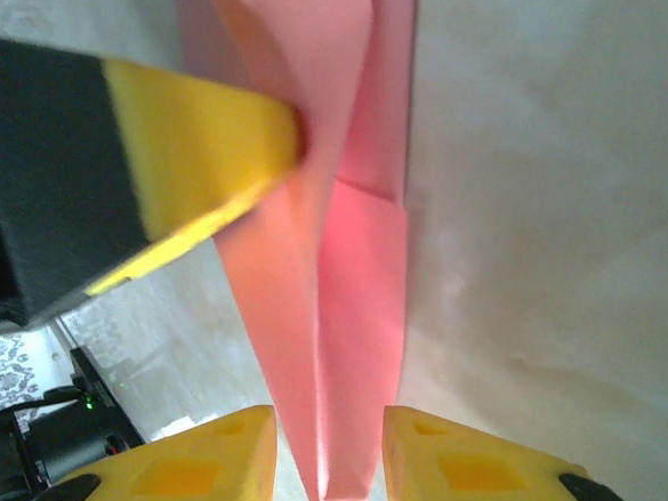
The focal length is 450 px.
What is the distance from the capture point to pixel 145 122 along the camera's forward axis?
3.30 inches

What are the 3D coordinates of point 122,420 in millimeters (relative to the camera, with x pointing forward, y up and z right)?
(397, -153, -191)

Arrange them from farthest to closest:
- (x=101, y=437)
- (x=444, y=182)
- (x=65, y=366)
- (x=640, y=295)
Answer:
(x=65, y=366) → (x=101, y=437) → (x=444, y=182) → (x=640, y=295)

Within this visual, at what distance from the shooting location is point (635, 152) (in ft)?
0.21

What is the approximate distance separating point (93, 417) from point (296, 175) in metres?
0.40

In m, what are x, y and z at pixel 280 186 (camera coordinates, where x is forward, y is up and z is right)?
(0.122, 0.017, -0.015)

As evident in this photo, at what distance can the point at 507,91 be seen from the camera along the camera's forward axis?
2.89 inches

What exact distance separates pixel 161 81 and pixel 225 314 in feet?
0.36

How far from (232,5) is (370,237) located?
74mm

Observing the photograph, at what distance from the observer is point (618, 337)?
0.232 ft

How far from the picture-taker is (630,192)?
64 mm

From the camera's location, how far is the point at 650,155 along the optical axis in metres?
0.06

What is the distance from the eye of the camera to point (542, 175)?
7.3 cm

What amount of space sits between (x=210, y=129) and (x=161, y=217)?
21mm

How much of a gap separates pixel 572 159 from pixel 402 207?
35 millimetres

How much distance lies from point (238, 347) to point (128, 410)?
26.4 centimetres

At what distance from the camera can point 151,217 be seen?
0.09 metres

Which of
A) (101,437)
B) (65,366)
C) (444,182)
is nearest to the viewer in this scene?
(444,182)

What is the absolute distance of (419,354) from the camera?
10.4 centimetres

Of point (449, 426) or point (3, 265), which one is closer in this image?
point (449, 426)

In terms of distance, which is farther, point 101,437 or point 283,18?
point 101,437

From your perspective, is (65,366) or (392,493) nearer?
(392,493)

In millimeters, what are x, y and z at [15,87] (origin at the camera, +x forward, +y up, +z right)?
(83, 30, -59)
